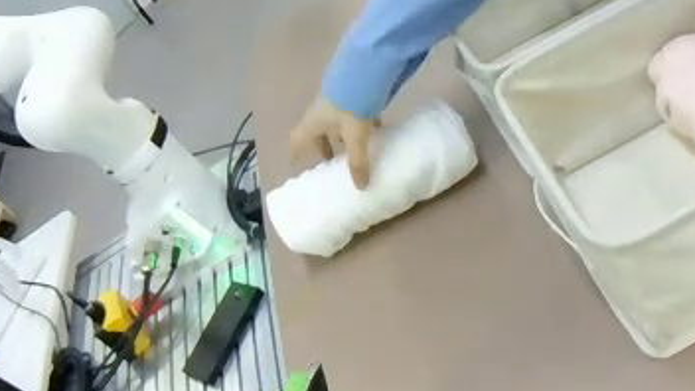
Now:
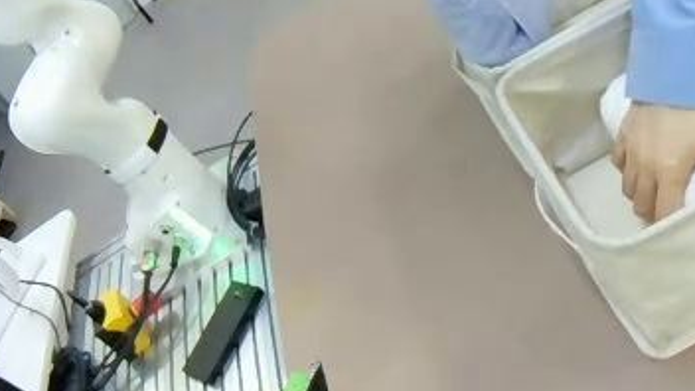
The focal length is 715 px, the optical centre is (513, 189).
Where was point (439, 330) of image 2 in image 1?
[439, 330]
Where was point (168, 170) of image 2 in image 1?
[169, 171]
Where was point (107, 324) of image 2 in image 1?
[107, 325]
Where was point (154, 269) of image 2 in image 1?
[154, 270]
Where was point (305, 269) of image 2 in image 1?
[304, 269]
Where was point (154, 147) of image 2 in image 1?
[156, 145]
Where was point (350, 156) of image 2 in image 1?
hidden
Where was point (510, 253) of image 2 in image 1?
[510, 253]
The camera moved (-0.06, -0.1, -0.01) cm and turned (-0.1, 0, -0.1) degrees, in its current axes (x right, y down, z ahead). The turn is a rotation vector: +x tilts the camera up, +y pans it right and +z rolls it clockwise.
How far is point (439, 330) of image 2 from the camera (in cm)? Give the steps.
Match in image 1: (439, 330)
Lens distortion: small
With the camera's turn undone = (439, 330) rotated by (0.1, 0, 0.1) degrees = (439, 329)
Shift in y = 329 - 330 = -1 px, too small to triangulate
Depth by eye ~ 61.2 cm
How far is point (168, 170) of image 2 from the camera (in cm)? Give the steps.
Match in image 1: (169, 171)
Lens distortion: too large to triangulate
Depth by eye ~ 96.0 cm
